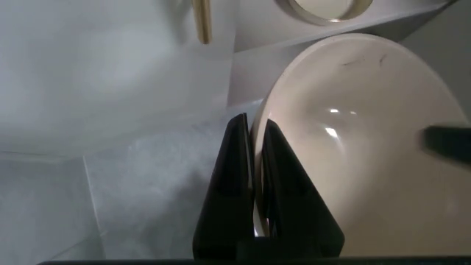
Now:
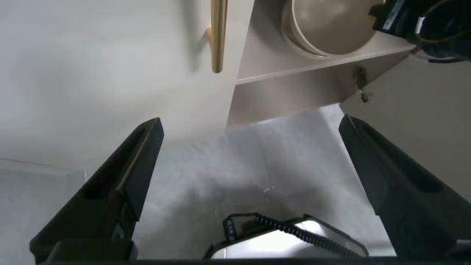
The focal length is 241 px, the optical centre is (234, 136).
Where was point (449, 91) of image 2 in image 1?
out of view
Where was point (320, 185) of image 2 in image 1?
hidden
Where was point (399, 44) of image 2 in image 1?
[424, 2]
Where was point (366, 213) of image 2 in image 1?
hidden
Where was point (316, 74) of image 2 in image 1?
hidden
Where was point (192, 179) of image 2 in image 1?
[194, 162]
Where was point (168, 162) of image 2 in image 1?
[168, 144]
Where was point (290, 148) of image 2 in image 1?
hidden
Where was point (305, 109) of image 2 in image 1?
hidden
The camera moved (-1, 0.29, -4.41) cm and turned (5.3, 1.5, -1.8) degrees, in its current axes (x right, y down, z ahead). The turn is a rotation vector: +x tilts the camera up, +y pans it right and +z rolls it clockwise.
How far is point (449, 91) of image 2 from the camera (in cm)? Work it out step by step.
Same point in image 1: out of view, so can't triangulate
Depth by eye ≈ 48.3 cm
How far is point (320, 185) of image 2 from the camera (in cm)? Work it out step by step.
Same point in image 1: hidden, so can't triangulate
Depth by eye ≈ 83.5 cm
